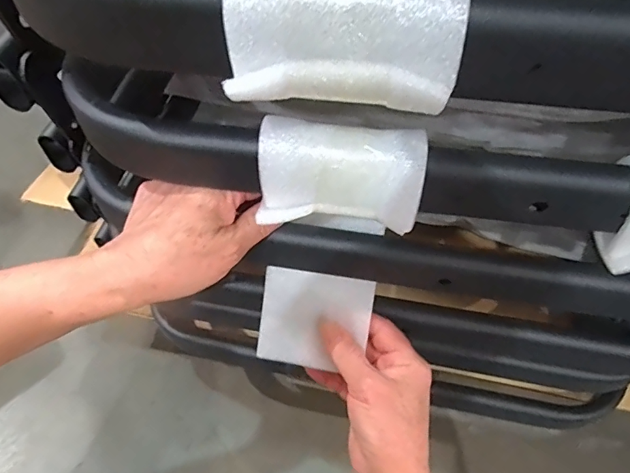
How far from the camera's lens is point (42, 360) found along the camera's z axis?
2.146ft

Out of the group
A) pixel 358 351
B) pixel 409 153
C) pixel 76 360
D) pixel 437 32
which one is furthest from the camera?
pixel 76 360

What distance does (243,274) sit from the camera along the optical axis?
0.368m

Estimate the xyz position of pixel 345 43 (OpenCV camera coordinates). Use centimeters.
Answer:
(1.0, -6.5, 15.5)

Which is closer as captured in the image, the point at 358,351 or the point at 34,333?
the point at 34,333

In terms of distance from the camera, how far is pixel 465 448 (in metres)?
0.599

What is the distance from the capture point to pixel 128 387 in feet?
2.110

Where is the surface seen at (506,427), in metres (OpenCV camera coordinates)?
(0.251, 0.251, 0.604)

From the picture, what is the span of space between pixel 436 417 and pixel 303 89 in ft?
1.873

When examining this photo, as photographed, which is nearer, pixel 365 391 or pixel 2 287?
pixel 2 287

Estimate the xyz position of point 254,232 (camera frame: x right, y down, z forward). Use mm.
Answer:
(-36, -3, 273)

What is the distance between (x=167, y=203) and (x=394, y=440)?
196 mm

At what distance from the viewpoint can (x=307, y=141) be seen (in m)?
0.220

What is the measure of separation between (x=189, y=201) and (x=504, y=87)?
16.7cm

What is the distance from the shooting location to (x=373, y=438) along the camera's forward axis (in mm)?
288

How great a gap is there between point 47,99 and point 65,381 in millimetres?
477

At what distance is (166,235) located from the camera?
246 mm

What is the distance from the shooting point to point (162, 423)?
61.6 cm

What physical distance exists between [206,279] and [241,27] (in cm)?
14.8

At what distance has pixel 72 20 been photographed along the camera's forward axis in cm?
18.5

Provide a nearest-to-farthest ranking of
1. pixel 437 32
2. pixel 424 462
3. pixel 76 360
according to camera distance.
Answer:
pixel 437 32
pixel 424 462
pixel 76 360

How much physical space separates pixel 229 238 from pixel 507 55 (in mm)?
166

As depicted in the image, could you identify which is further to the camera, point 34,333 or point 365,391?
point 365,391
